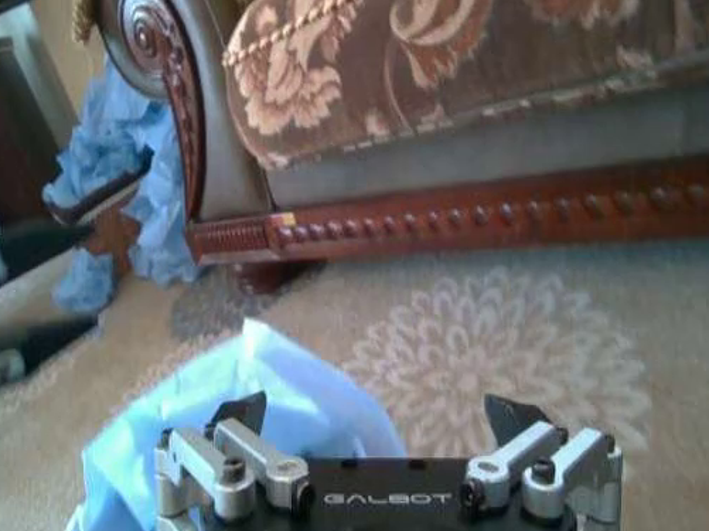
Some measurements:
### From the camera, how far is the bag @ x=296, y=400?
30.1 centimetres

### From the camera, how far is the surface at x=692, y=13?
44.6 centimetres

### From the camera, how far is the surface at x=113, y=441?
32.0 centimetres

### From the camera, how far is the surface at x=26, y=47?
199.2 centimetres

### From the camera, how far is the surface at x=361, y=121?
65.2 centimetres

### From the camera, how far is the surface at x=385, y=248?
82.9 centimetres

